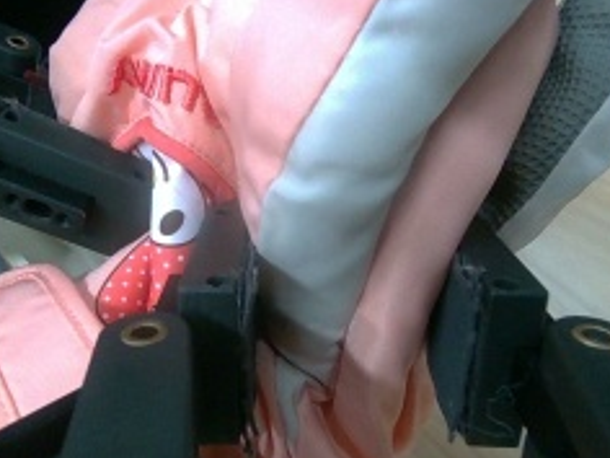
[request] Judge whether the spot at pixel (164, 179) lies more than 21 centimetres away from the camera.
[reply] No
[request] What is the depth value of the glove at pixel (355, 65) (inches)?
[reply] About 2.7 inches
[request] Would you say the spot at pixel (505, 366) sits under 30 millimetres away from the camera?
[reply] No
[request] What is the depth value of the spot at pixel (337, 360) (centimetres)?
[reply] About 9.2 centimetres
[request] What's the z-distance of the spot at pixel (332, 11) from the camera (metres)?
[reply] About 0.068 metres
